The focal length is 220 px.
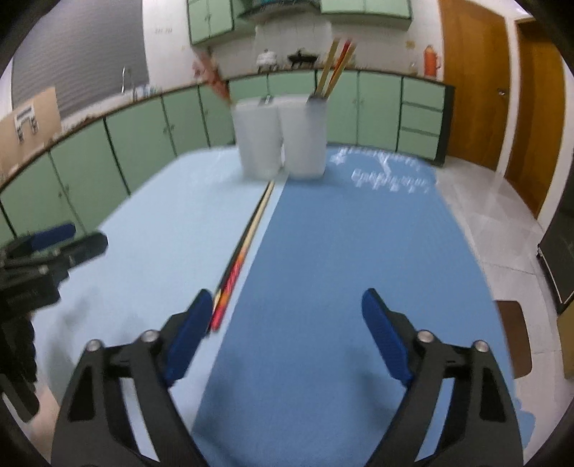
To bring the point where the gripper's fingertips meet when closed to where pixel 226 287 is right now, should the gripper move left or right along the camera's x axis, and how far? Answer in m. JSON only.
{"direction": "left", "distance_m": 0.054}

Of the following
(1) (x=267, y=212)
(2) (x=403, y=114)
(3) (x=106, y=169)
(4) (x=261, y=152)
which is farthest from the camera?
(2) (x=403, y=114)

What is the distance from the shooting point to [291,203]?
0.285m

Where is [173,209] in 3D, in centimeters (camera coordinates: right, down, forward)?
(-17.4, -3.8, 30.2)

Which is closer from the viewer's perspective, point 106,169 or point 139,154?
point 106,169

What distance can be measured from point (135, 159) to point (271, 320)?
1601 mm

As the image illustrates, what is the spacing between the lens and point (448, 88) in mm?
1105

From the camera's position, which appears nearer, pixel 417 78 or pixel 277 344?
pixel 277 344

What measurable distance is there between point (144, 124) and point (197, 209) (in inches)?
57.40

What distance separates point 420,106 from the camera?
4.378 ft

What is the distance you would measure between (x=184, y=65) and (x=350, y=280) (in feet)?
9.192

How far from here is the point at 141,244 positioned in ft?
0.800

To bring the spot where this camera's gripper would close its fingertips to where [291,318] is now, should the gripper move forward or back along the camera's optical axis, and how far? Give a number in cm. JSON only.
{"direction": "forward", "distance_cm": 3.2}

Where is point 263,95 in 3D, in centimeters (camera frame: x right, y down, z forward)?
(-23.4, -134.4, 181.6)

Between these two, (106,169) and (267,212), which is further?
(106,169)

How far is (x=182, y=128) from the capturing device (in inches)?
59.16

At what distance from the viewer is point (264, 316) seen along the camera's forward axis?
164mm

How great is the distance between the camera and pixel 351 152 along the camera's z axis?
0.419 m

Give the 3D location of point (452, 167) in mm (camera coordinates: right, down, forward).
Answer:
(1588, -641, 1599)

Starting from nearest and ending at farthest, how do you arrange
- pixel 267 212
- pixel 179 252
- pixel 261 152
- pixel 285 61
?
pixel 179 252 < pixel 267 212 < pixel 261 152 < pixel 285 61

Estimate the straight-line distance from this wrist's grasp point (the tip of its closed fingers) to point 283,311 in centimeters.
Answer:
4.5

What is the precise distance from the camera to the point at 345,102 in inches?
62.93

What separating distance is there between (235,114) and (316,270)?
25.8cm

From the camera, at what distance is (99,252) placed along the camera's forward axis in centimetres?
11.7

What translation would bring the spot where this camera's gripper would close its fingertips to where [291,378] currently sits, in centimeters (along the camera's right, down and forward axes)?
(0.1, 5.9, -0.5)

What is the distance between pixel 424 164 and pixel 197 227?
0.467 metres

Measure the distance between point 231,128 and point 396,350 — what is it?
246.4 cm
